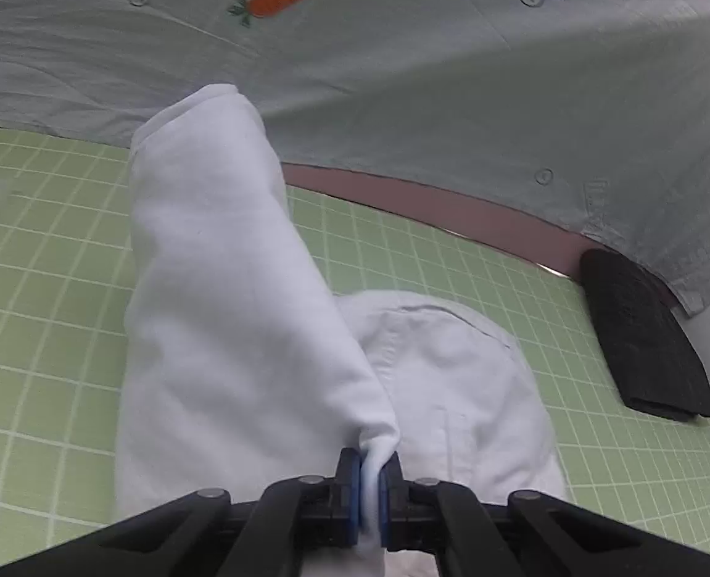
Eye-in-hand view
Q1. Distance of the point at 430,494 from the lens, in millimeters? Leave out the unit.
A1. 98

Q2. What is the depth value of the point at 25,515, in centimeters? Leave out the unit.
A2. 18.6

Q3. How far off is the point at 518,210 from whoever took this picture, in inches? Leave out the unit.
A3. 24.8

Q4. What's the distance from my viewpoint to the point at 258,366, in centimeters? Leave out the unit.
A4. 14.8

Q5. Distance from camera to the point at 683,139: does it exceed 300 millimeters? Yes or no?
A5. Yes.

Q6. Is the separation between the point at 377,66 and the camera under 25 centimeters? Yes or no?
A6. No.

